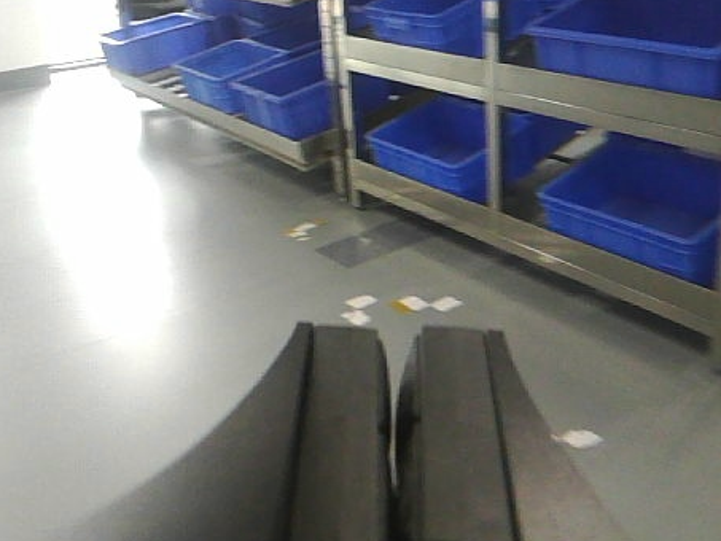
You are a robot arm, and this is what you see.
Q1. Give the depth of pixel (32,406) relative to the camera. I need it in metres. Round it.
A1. 1.82

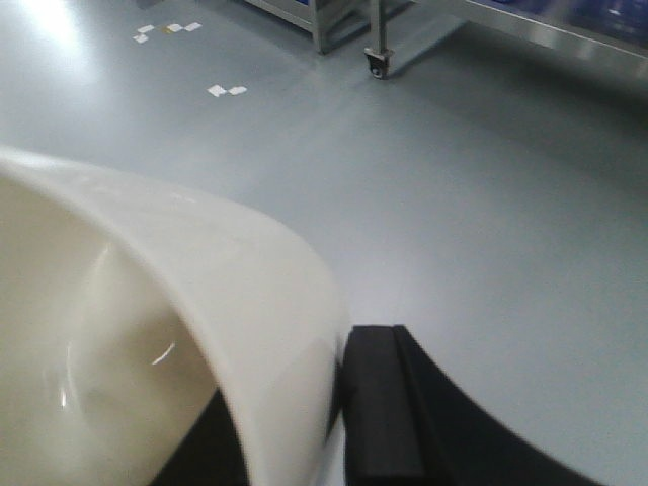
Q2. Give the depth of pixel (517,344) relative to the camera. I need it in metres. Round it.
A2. 1.15

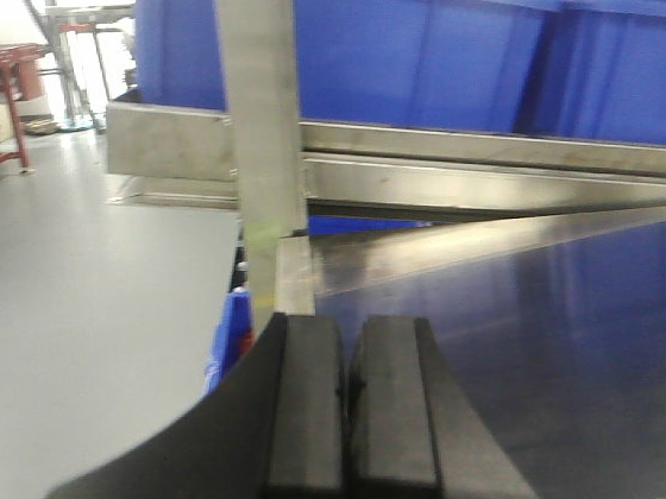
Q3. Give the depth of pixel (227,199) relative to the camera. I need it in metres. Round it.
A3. 0.61

